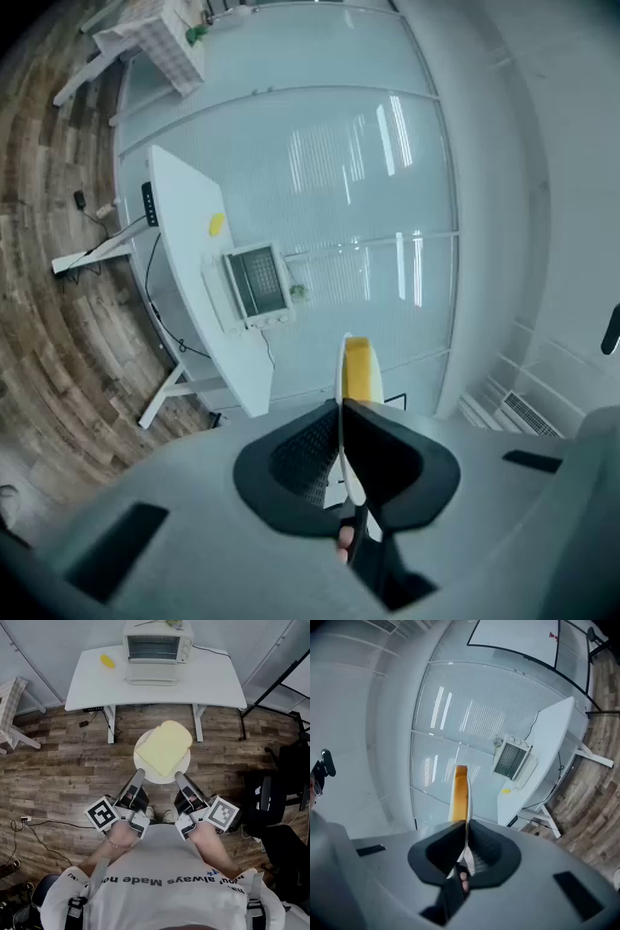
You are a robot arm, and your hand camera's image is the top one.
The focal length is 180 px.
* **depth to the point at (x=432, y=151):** 85.9 centimeters
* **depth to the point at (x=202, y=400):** 135.4 centimeters
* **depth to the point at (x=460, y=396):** 185.6 centimeters
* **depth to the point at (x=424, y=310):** 132.4 centimeters
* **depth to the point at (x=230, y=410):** 142.3 centimeters
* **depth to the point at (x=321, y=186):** 96.0 centimeters
